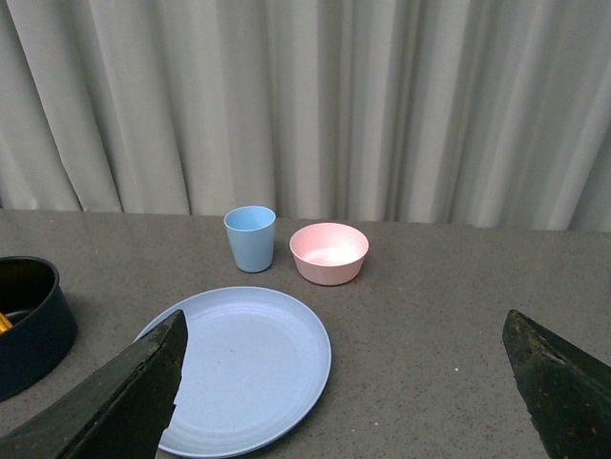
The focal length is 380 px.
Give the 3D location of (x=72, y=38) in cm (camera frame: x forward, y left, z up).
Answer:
(61.5, 38.2, 31.9)

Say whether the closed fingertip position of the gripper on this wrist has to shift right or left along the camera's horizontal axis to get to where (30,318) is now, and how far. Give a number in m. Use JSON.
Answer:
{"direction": "left", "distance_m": 0.298}

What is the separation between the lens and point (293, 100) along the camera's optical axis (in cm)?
65.2

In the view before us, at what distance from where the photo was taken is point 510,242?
66.3 centimetres

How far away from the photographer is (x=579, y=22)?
0.56 m

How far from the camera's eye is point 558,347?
0.270ft

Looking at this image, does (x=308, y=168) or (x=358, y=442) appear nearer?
(x=358, y=442)

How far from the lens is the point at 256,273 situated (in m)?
0.59

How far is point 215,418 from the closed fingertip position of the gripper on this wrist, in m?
0.33

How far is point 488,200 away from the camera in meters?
0.70

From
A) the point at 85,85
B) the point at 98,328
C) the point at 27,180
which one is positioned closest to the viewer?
the point at 98,328

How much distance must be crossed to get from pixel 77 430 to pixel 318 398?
369mm

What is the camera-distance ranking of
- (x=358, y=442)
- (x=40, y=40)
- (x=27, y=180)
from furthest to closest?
(x=27, y=180) > (x=40, y=40) > (x=358, y=442)

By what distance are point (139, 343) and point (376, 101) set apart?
2.060ft

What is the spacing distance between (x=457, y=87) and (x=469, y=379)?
447 millimetres

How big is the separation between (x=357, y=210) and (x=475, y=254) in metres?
0.24

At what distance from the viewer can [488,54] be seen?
0.61 metres

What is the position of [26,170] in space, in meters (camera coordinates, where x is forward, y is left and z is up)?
(0.733, 0.544, 0.123)

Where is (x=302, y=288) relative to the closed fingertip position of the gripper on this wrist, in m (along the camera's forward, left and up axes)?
(0.460, 0.013, -0.057)

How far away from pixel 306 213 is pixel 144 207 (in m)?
0.32

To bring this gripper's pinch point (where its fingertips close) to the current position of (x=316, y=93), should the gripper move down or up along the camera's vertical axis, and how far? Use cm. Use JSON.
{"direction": "up", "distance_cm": 25.6}

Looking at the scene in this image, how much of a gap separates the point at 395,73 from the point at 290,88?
174mm

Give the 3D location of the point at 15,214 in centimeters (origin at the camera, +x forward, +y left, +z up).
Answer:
(78.3, 60.3, 4.0)

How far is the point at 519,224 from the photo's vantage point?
73.9 centimetres

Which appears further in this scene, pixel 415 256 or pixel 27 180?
pixel 27 180

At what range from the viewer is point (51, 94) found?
0.63 m

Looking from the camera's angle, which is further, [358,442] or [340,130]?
[340,130]
